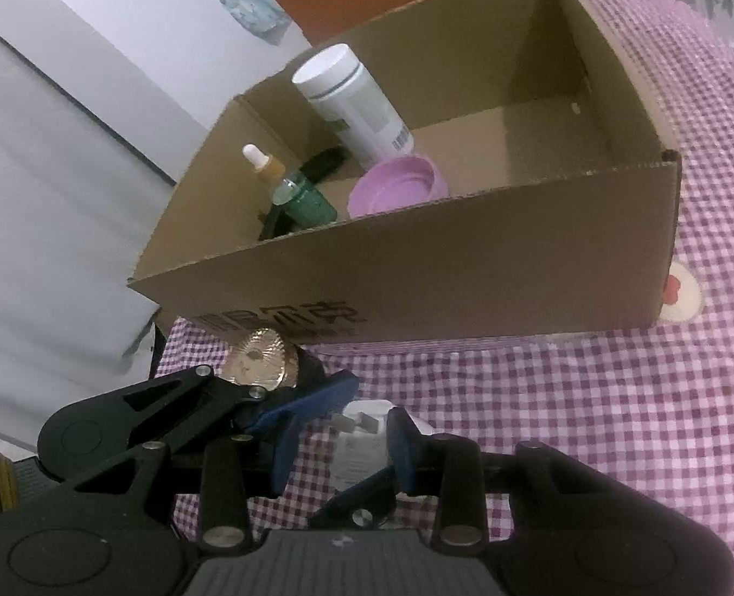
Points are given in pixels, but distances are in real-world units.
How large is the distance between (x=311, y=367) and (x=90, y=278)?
1.087 m

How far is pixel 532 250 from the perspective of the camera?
131 mm

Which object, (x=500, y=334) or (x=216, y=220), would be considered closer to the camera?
(x=500, y=334)

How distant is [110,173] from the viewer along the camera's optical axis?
1.025 meters

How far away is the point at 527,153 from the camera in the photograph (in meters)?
0.252

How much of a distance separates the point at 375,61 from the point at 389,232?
8.40 inches

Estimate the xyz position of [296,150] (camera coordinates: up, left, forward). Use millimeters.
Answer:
(147, 68, 378)

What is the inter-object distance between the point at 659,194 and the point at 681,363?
0.319 ft

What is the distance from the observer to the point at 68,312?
3.041 feet

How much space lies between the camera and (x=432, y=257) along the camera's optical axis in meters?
0.147

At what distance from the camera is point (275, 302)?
214mm

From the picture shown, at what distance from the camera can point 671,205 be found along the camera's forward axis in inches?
3.69

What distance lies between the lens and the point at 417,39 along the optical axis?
25.5cm

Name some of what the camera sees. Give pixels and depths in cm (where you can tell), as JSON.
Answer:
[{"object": "white plug", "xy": [360, 441]}, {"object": "box", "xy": [455, 278], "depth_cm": 15.9}, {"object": "checked cloth", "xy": [618, 414], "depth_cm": 15.0}]

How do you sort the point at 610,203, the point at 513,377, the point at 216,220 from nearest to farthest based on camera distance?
the point at 610,203 < the point at 513,377 < the point at 216,220

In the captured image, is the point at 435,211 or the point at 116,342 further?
the point at 116,342

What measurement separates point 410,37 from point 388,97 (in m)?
0.061

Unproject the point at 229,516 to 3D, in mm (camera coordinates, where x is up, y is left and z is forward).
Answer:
(-37, 23, 58)
